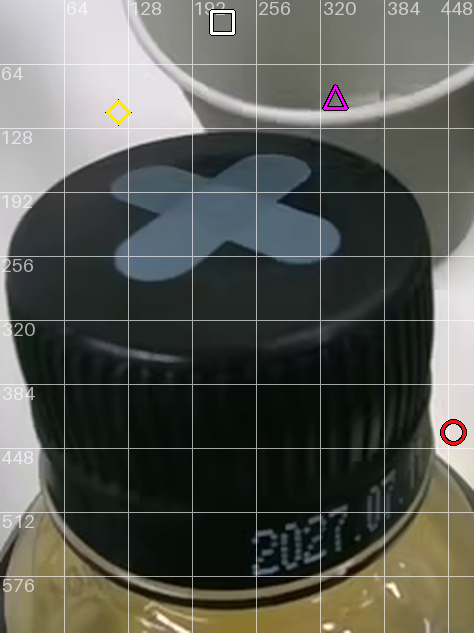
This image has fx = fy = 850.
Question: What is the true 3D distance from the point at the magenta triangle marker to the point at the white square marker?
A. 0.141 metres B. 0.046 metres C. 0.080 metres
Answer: A. 0.141 metres

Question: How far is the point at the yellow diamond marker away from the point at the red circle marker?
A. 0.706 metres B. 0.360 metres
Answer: B. 0.360 metres

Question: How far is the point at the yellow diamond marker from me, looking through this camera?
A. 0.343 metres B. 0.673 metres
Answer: B. 0.673 metres

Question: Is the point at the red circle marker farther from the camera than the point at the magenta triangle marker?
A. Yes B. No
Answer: B. No

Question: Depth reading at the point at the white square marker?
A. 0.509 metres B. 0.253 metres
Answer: A. 0.509 metres

